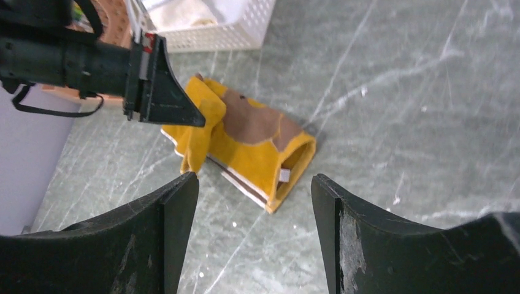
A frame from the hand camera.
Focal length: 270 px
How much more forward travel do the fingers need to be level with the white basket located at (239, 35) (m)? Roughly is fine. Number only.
0.34
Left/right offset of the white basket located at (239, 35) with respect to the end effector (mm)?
37 to the left
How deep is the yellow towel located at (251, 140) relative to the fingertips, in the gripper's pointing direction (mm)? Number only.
192
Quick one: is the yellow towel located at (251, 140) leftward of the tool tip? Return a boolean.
true
